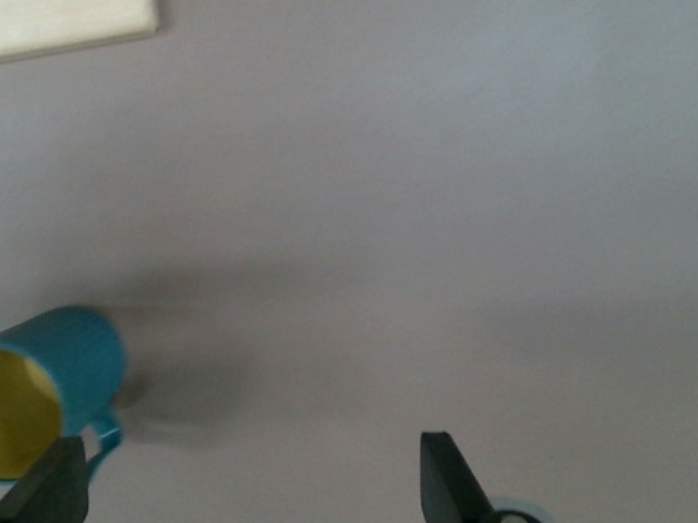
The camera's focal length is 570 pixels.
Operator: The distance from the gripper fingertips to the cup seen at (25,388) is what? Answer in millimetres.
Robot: Close to 277 millimetres.
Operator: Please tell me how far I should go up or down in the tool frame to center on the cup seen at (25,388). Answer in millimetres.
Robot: The gripper should go 67 millimetres down.
